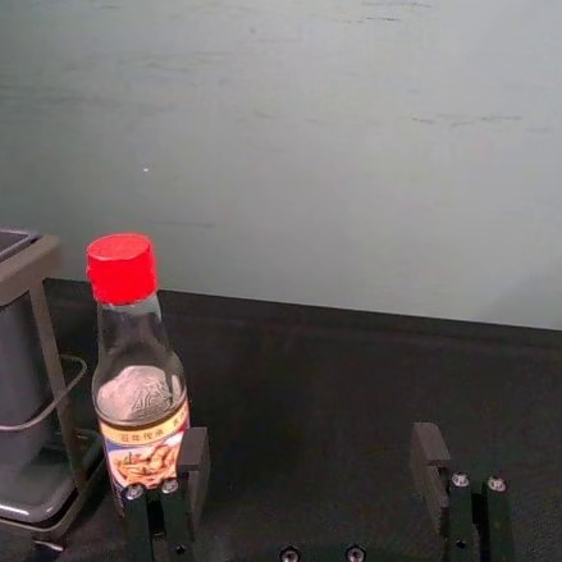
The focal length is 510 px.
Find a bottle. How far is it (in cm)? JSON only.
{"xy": [138, 382], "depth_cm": 25.0}
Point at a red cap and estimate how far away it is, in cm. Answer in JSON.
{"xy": [120, 270], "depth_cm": 22.4}
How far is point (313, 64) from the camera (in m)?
0.706
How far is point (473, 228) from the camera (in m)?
0.778
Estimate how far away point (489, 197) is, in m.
0.750
